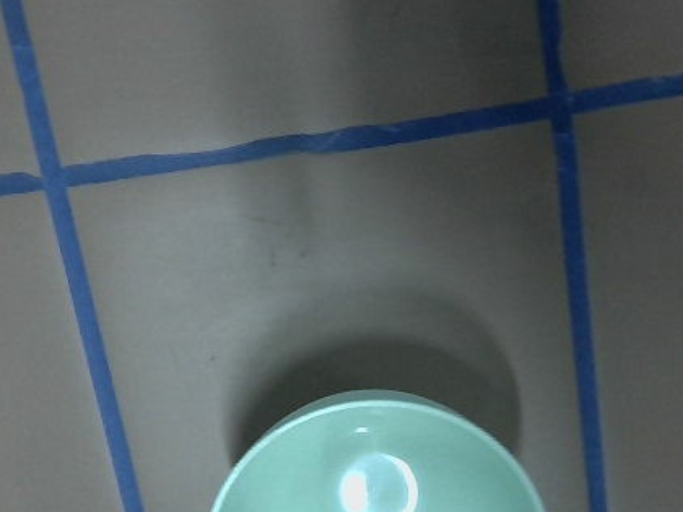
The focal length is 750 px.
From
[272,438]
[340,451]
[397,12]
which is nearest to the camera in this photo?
[272,438]

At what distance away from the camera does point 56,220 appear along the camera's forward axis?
364 mm

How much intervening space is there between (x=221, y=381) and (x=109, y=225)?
9.4 cm

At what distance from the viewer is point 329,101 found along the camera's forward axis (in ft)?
1.170

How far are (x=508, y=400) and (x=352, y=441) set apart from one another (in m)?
0.083

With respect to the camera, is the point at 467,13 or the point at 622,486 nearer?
the point at 467,13

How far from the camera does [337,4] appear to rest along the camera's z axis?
1.149ft

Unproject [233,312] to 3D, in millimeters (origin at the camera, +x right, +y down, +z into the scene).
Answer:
(-53, 28, 372)

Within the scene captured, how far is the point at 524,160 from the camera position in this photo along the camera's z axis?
0.362 m

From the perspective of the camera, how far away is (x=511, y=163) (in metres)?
0.362

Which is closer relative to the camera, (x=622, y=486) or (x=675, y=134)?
(x=675, y=134)

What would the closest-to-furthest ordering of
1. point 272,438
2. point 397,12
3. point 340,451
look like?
point 272,438 < point 397,12 < point 340,451

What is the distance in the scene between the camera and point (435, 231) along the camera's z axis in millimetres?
367

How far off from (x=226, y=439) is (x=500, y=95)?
21.7 cm

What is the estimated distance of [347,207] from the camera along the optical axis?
364mm

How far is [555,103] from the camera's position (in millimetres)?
358

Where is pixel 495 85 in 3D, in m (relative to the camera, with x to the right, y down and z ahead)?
(0.071, -0.079, 0.356)

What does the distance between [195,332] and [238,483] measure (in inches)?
3.40

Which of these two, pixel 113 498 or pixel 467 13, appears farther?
pixel 113 498

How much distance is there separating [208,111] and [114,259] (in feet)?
0.277

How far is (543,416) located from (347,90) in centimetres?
19.1

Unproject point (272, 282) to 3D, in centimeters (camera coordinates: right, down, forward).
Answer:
(-3.4, 1.3, 37.0)

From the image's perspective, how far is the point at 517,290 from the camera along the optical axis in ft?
1.220
